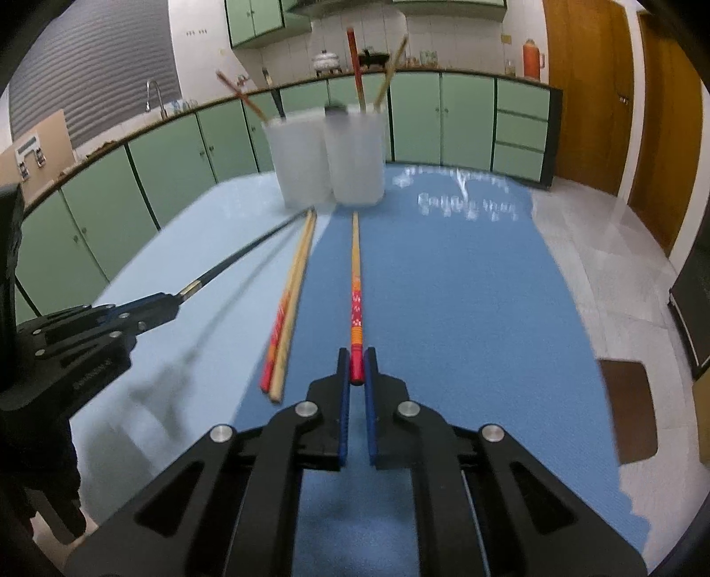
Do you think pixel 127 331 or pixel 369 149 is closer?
pixel 127 331

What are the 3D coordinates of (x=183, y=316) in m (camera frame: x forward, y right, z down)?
(0.220, -0.164, 0.025)

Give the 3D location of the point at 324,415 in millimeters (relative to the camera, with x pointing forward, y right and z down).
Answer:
(79, -10, 39)

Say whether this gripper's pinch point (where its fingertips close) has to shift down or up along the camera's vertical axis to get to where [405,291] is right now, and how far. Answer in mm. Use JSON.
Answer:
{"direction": "up", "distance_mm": 36}

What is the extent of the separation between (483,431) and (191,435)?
0.559 ft

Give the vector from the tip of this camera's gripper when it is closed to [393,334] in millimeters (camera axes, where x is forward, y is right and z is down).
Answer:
(57, 25, -6)

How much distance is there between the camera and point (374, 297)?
8.45 inches

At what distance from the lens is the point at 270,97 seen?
171.1 centimetres

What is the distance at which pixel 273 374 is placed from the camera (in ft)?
0.539

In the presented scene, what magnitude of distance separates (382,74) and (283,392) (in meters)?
1.999

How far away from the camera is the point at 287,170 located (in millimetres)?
318

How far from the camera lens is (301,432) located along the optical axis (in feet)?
0.233

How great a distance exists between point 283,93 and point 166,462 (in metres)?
2.414

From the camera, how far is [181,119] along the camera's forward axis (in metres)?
1.097

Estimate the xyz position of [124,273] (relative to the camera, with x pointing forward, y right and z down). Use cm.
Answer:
(30.3, -35.5, -2.6)

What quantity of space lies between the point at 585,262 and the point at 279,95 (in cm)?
239.9

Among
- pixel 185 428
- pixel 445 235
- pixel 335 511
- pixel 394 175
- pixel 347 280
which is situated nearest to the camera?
pixel 335 511

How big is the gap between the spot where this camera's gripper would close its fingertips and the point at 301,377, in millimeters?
56

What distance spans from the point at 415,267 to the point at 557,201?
184.0 centimetres

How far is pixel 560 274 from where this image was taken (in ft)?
0.688

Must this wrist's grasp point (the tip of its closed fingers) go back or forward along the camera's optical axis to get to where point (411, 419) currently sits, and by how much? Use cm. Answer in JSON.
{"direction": "back", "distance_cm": 5.6}

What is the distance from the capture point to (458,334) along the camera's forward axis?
17.9 cm

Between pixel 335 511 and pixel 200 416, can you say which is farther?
pixel 200 416

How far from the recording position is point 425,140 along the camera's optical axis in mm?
1671

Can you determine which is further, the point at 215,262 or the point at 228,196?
the point at 228,196

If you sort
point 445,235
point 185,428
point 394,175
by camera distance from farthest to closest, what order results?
point 394,175, point 445,235, point 185,428

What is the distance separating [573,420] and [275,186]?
19.29 inches
